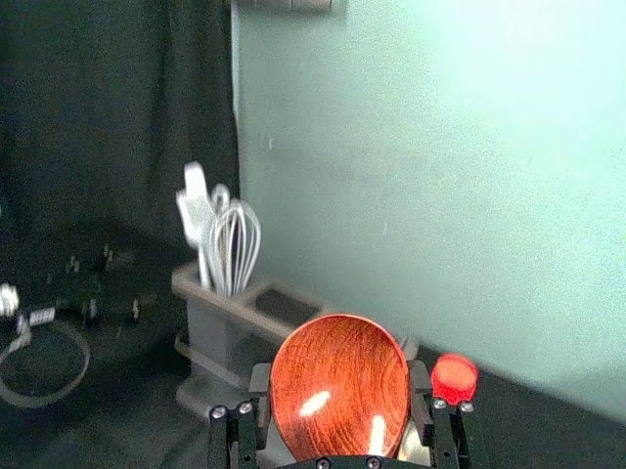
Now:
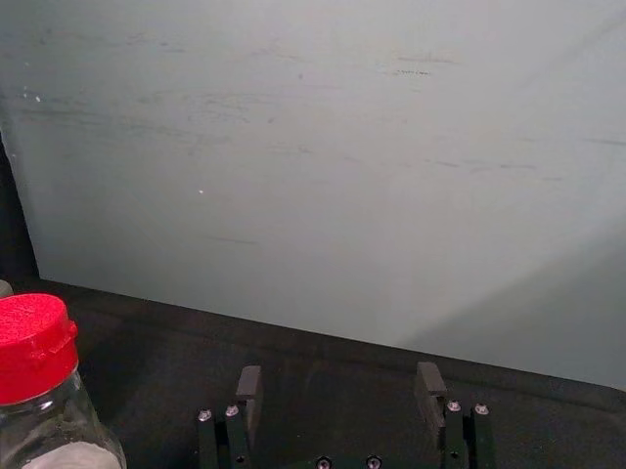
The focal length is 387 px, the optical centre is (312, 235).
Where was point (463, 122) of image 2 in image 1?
out of view
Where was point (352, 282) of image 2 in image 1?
[509, 322]
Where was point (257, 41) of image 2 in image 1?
[459, 118]
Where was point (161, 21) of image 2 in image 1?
[380, 97]
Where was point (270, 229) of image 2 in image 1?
[440, 266]
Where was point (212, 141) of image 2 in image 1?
[404, 190]
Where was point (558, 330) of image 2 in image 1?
out of view
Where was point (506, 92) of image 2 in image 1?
out of view
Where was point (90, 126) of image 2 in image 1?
[305, 167]
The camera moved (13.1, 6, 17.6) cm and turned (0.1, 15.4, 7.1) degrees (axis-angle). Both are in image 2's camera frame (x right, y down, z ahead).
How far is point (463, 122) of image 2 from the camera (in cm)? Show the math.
Same point in image 1: out of view, so can't triangulate
Depth ≈ 57.1 cm
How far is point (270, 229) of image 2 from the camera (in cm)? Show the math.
Same point in image 1: (440, 266)
Lens distortion: small
Corrected for the turn = (440, 266) rotated by (-0.1, -15.4, -7.1) degrees = (335, 256)
Disparity in x = 335 − 270 = 65 px
Pixels from centre = 335 − 312 = 23 px
Depth = (focal length × move right − pixels from centre × move ahead) ÷ disparity = (387 × 13.1 − 23 × 17.6) ÷ 65 = (5069.7 − 404.8) ÷ 65 = 4664.9 ÷ 65 = 71.8 cm
